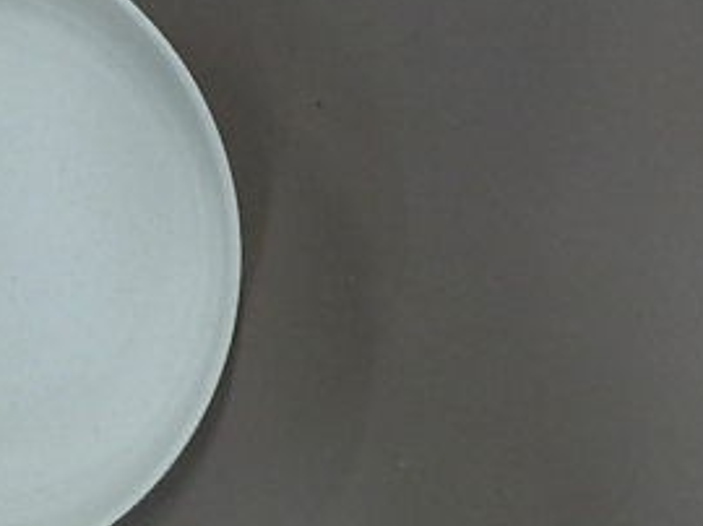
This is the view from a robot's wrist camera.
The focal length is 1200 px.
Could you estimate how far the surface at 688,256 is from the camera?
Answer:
0.353 m
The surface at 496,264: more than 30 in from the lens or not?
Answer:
No
